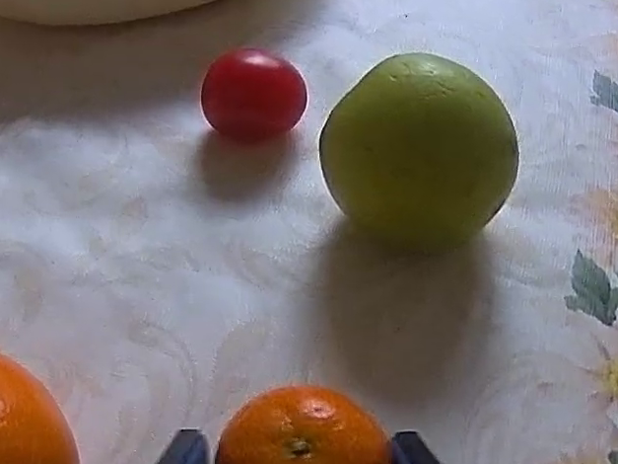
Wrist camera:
I'm curious, which is larger in real life, the green apple @ column 421, row 142 or the red tomato @ column 251, row 94?
the green apple
To reach the red tomato @ column 251, row 94, which way would the green apple @ column 421, row 142 need to slide across the image, right or left?
left
